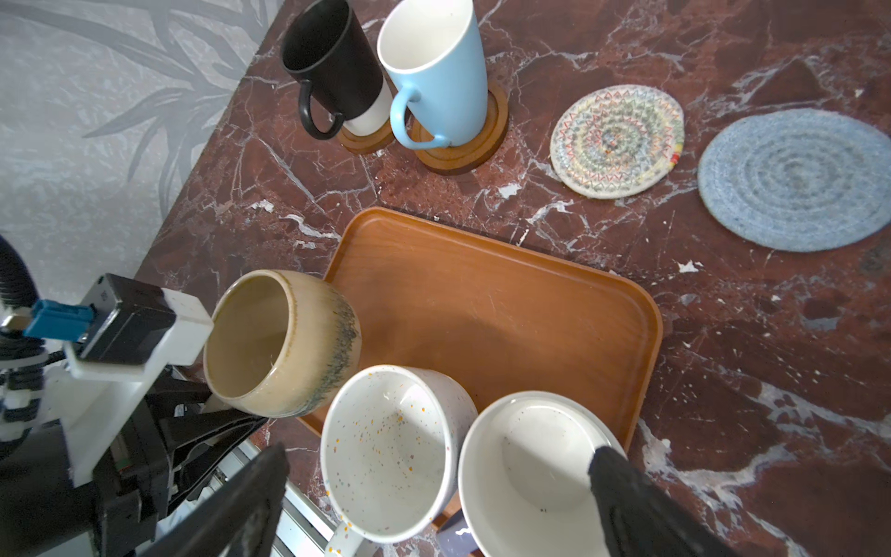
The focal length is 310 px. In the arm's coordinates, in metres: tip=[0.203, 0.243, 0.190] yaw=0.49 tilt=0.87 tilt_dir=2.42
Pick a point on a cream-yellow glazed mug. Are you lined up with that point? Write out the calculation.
Cream-yellow glazed mug: pixel (286, 354)
Going straight down, the gripper lands at: (515, 421)
Error right in the picture: about -0.120 m
Error up in the picture: about 0.041 m
Picture right, in the arm's axes = (cos(yaw), sin(yaw)) = (cos(0.49), sin(0.49)) = (0.882, 0.471)
Picture up, in the arm's axes = (-sin(yaw), cos(yaw)) = (-0.471, 0.882)
Move = error right * picture right + error up * picture up = -0.120 * (0.882, 0.471) + 0.041 * (-0.471, 0.882) = (-0.125, -0.020) m
Goal = tip + move = (0.203, 0.243) + (-0.125, -0.020) = (0.078, 0.223) m
Length of the move = sqrt((-0.125)^2 + (-0.020)^2) = 0.127 m
Lined up (within 0.02 m)? 0.127 >= 0.02, so no
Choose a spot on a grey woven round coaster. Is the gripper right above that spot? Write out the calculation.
Grey woven round coaster: pixel (793, 169)
Going straight down, the gripper lands at: (515, 421)
Error right in the picture: about 0.209 m
Error up in the picture: about 0.160 m
Picture right, in the arm's axes = (cos(yaw), sin(yaw)) = (cos(0.49), sin(0.49)) = (0.882, 0.471)
Picture up, in the arm's axes = (-sin(yaw), cos(yaw)) = (-0.471, 0.882)
Move = error right * picture right + error up * picture up = 0.209 * (0.882, 0.471) + 0.160 * (-0.471, 0.882) = (0.109, 0.240) m
Goal = tip + move = (0.203, 0.243) + (0.109, 0.240) = (0.312, 0.483) m
Length of the move = sqrt(0.109^2 + 0.240^2) = 0.264 m
Lined up (within 0.02 m)? 0.264 >= 0.02, so no
